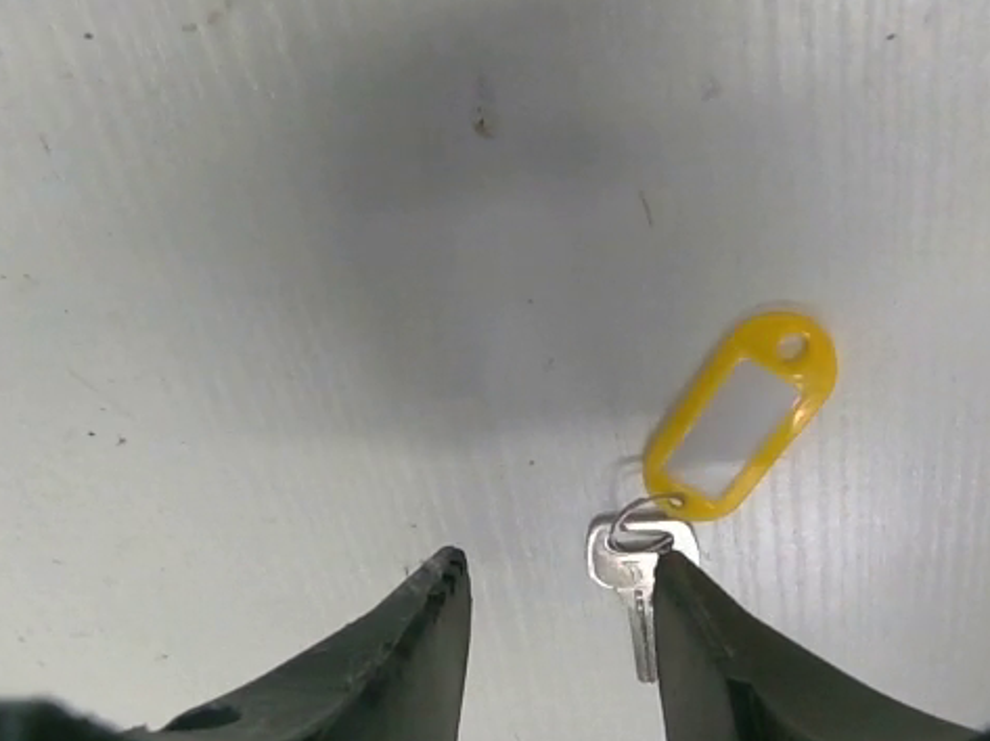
(1) Along the gripper's pointing direction, how far is the fingertip plane from the yellow key tag, in centimeters? Digits only.
Solution: 3.2
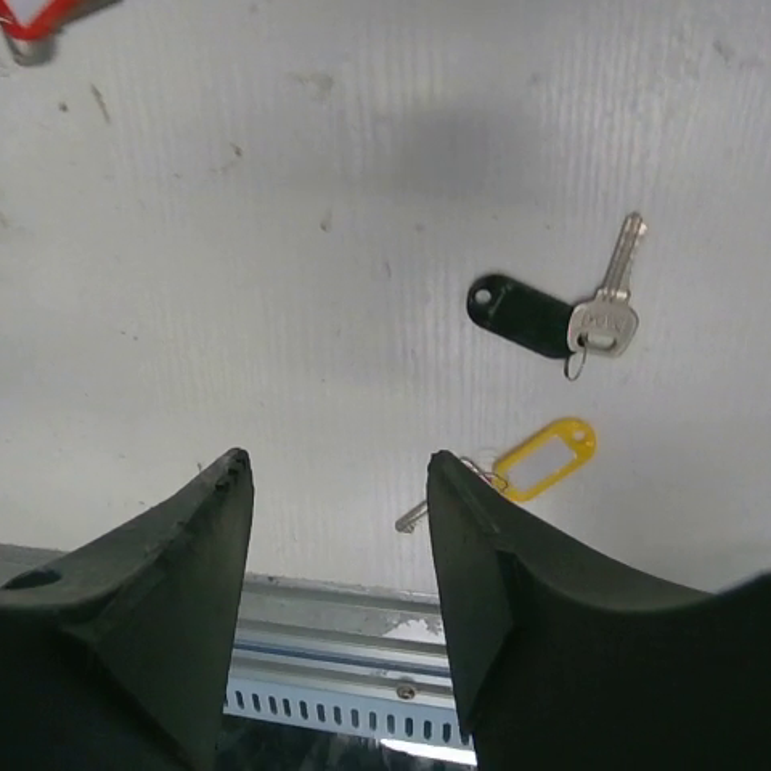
(2) Along the gripper's pointing direction, how far is the fingertip plane from the small silver key at (603,325), in centimeters? Digits only.
Solution: 8.9
